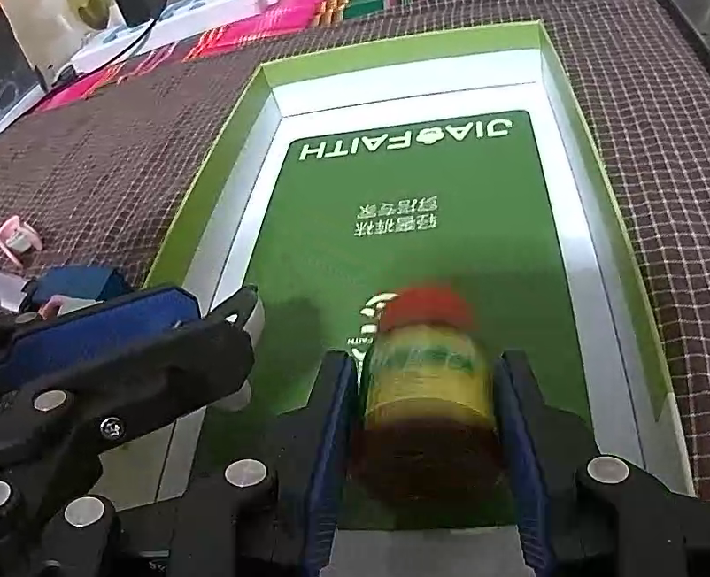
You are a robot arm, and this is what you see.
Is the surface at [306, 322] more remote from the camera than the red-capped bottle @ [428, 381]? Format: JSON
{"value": true}

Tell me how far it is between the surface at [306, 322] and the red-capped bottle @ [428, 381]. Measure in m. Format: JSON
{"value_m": 0.091}

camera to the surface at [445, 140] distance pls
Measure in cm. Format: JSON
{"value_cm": 23.5}

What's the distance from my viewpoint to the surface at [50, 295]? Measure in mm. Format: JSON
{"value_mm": 228}

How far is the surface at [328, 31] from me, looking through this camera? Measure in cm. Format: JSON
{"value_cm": 37.9}

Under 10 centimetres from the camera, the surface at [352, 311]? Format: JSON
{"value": false}

